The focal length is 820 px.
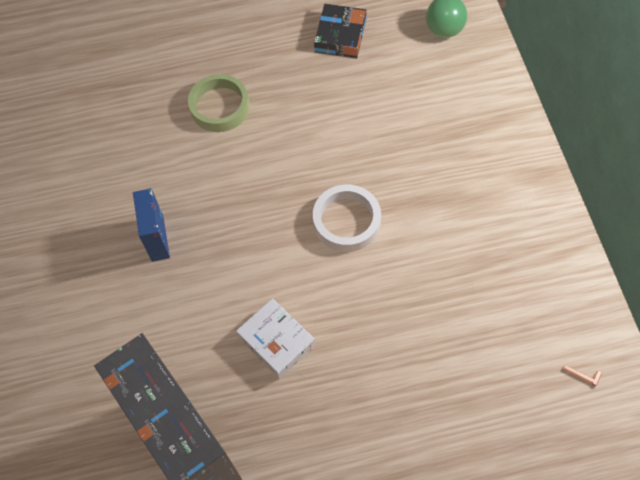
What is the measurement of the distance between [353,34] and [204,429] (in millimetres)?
718

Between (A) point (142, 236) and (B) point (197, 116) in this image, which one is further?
(B) point (197, 116)

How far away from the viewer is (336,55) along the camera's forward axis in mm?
1334

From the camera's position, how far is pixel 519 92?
4.246 feet

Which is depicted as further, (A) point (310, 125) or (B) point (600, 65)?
(B) point (600, 65)

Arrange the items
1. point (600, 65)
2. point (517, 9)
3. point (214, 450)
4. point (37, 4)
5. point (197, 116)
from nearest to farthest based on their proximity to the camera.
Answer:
point (214, 450)
point (197, 116)
point (37, 4)
point (600, 65)
point (517, 9)

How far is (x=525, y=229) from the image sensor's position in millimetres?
1188

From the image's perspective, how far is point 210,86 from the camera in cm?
130.5

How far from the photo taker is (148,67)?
133.7cm

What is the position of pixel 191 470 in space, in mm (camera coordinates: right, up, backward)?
(-133, -238, -850)

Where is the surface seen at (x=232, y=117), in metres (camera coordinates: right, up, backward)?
(-0.134, 0.187, -1.260)

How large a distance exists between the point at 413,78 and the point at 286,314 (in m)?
0.45

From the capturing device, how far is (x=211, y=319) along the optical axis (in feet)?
3.74

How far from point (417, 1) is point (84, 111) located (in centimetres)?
57.7

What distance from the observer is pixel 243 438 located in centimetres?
106.6

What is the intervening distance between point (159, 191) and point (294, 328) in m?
0.31

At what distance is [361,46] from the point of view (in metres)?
1.34

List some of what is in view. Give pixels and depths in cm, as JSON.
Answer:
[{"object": "ball", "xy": [446, 17], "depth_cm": 129.2}]
